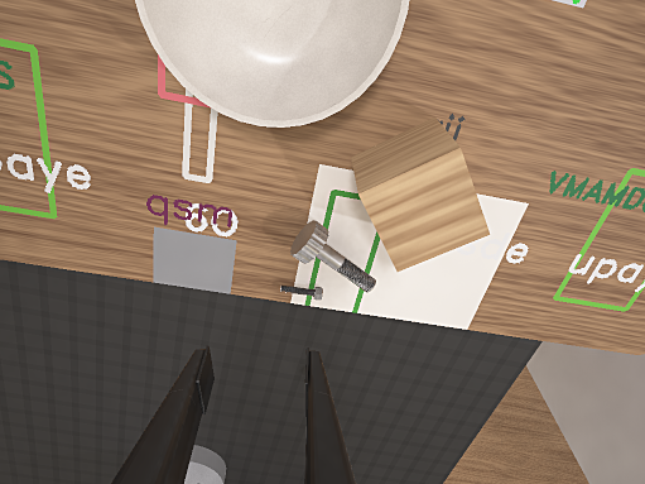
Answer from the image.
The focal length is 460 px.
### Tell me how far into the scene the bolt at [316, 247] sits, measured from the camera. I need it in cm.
The bolt at [316, 247] appears at a camera distance of 24.9 cm.

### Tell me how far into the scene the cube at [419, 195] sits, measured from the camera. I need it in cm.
The cube at [419, 195] appears at a camera distance of 20.6 cm.

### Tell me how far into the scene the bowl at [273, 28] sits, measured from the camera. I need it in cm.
The bowl at [273, 28] appears at a camera distance of 21.1 cm.

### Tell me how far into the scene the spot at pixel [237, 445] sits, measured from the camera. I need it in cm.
The spot at pixel [237, 445] appears at a camera distance of 37.1 cm.

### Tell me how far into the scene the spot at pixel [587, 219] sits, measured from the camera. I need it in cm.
The spot at pixel [587, 219] appears at a camera distance of 26.8 cm.

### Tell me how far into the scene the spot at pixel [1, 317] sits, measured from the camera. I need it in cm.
The spot at pixel [1, 317] appears at a camera distance of 29.9 cm.

